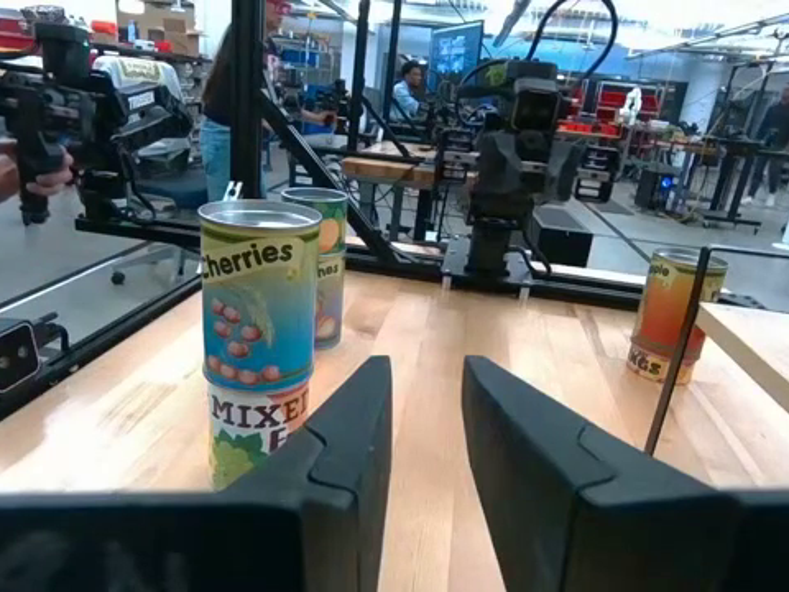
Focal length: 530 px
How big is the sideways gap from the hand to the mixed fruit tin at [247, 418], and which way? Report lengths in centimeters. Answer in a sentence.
That's 9.1 cm left.
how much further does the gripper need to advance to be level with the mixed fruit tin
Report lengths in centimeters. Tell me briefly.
Still 17.0 cm.
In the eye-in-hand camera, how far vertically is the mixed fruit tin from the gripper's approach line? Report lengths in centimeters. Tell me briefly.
Should be 12.1 cm down.
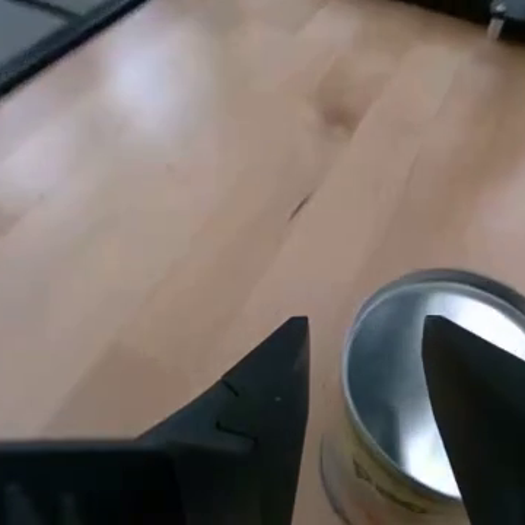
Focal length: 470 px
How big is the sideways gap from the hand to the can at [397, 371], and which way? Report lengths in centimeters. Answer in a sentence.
That's 0.9 cm right.
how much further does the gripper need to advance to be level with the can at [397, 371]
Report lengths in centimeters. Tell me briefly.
Still 1.8 cm.
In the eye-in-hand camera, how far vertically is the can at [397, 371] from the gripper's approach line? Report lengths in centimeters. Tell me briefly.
Should be 2.0 cm down.
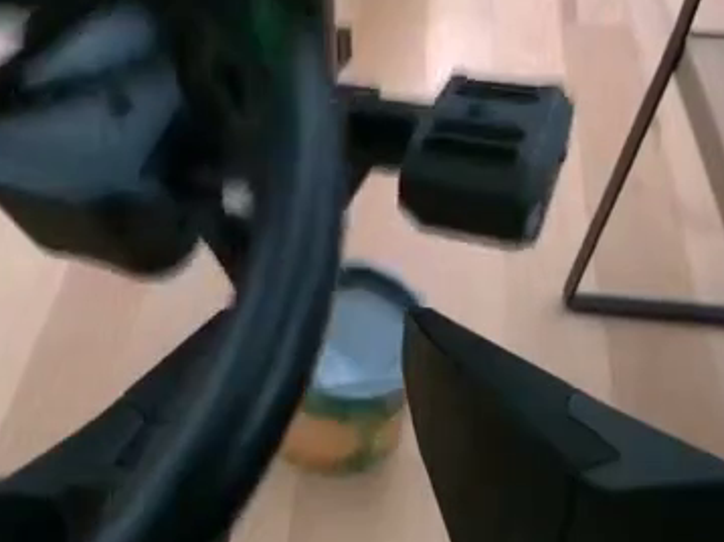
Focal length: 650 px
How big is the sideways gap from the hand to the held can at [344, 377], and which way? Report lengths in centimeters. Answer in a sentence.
That's 1.7 cm right.
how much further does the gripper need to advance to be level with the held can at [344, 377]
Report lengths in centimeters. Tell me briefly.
Still 11.6 cm.
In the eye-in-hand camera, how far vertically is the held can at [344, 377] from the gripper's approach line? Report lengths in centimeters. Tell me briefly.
Should be 8.1 cm down.
